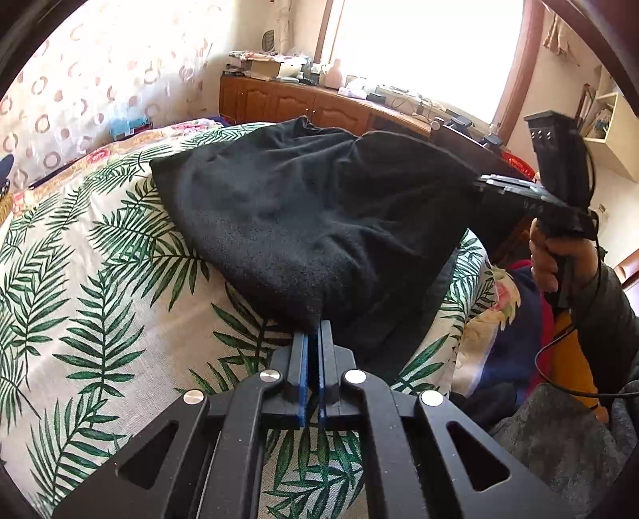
Input: What's the spatial distance between the spot at (125, 213) and the spot at (312, 262), in inches? A rough figure will do.
Output: 8
Input: In this picture, how far from the camera is the spot at (278, 335), in inches? A rough figure will do.
Output: 6
Input: The spot at (471, 86) is how far from the spot at (269, 208), in inches? A rough figure will do.
Output: 65
Input: What's the camera's distance to the spot at (212, 157), in inches? A rough figure will do.
Output: 10
Input: From where the camera is, is the spot at (471, 86) the more distant one compared to the spot at (312, 262)? Answer yes or no.
Output: yes
